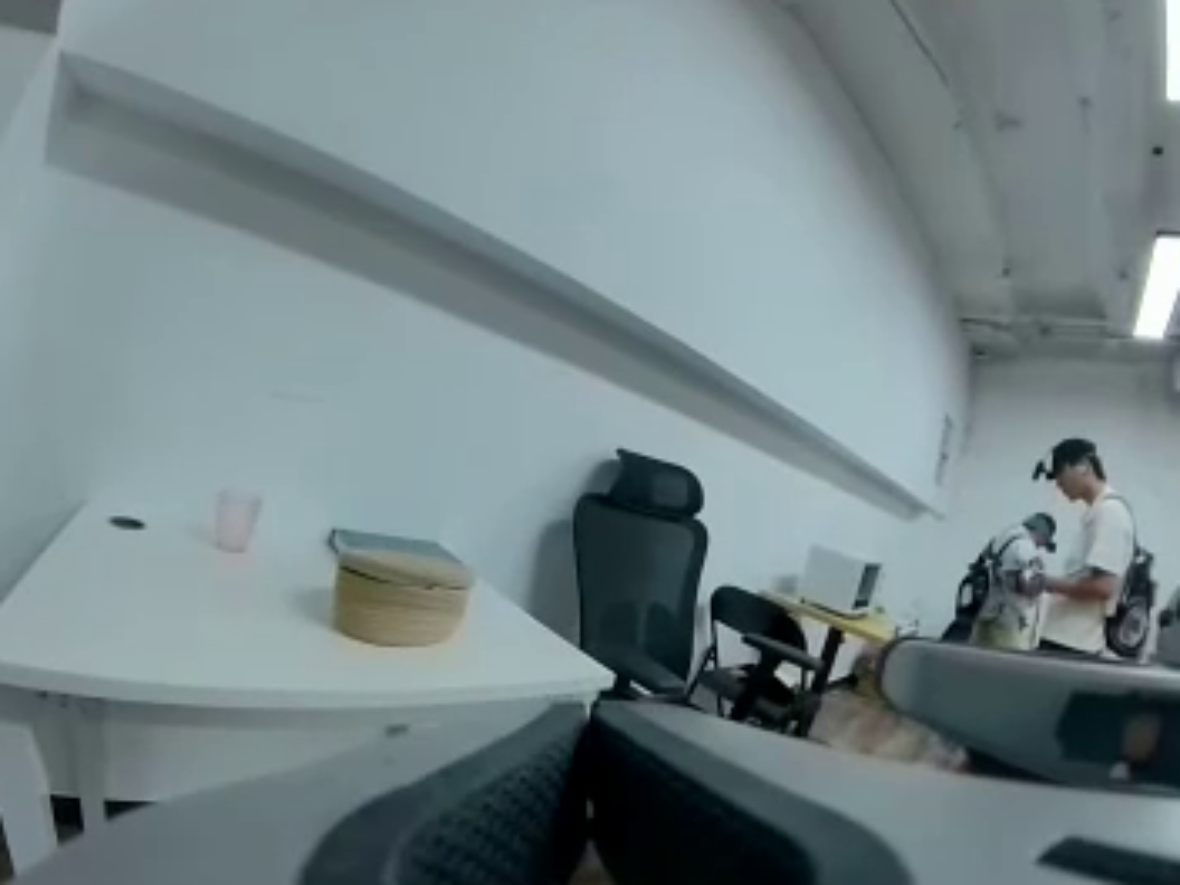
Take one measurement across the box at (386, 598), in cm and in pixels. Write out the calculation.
Actual size: about 18.4 cm
Edges: (338, 594), (465, 606)
Size in the image = sqrt((465 - 338)^2 + (606 - 594)^2) = 128 px
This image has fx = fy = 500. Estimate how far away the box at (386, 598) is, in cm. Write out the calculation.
Depth = focal length * actual size / size in the image = 500 * 18.4 / 128 = 71.9 cm
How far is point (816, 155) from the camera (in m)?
1.905
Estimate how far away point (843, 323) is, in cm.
217.5
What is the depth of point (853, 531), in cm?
292.9
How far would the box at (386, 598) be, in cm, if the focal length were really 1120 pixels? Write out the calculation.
Depth = focal length * actual size / size in the image = 1120 * 18.4 / 128 = 161.0 cm
